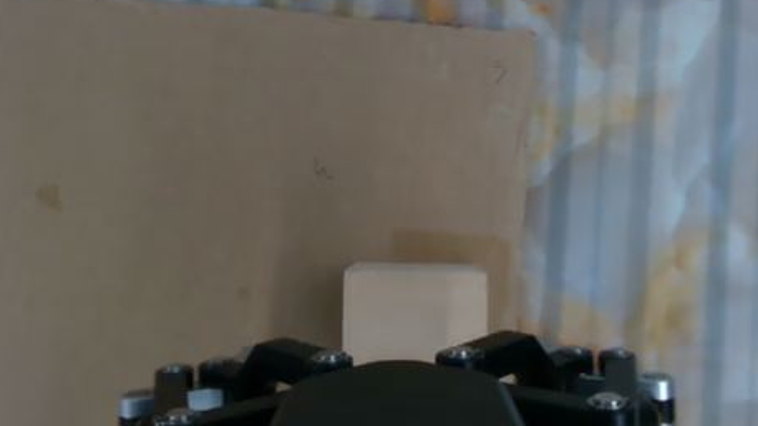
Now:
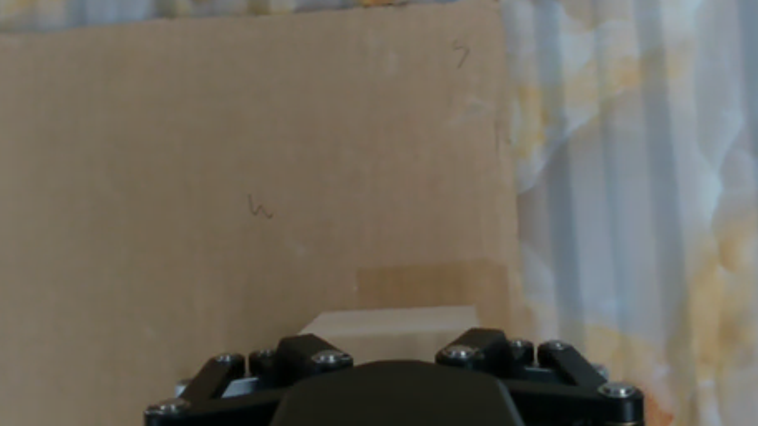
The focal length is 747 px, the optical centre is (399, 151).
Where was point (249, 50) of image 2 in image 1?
[332, 43]
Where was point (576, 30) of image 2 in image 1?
[591, 68]
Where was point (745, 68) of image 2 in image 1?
[716, 118]
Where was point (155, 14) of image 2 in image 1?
[260, 2]
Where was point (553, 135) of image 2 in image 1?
[561, 146]
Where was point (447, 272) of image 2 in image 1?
[463, 240]
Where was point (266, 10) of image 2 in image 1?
[349, 14]
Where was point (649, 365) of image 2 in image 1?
[608, 336]
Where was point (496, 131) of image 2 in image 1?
[518, 137]
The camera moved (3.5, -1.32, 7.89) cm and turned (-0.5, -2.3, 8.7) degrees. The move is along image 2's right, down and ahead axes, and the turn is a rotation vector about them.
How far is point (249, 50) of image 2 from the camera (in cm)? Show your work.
In image 1: (332, 43)
Lens distortion: small
Without the rotation = (332, 43) rotated by (0.5, 2.3, -8.7) degrees = (346, 46)
Shift in x = 346 − 249 = 97 px
Pixels from centre = 346 − 399 = -53 px
Depth = (focal length × move right − pixels from centre × move ahead) / shift = (747 × 3.5 − (-53) × 7.89) / 97 = (2614.5 − (-418.17)) / 97 = 3032.67 / 97 = 31.3 cm
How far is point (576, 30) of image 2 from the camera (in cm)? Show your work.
In image 1: (591, 68)
Lens distortion: small
Without the rotation = (591, 68) rotated by (0.5, 2.3, -8.7) degrees = (608, 30)
Shift in x = 608 − 576 = 32 px
Pixels from centre = 608 − 399 = 209 px
Depth = (focal length × move right − pixels from centre × move ahead) / shift = (747 × 3.5 − 209 × 7.89) / 32 = (2614.5 − 1649.01) / 32 = 965.49 / 32 = 30.2 cm
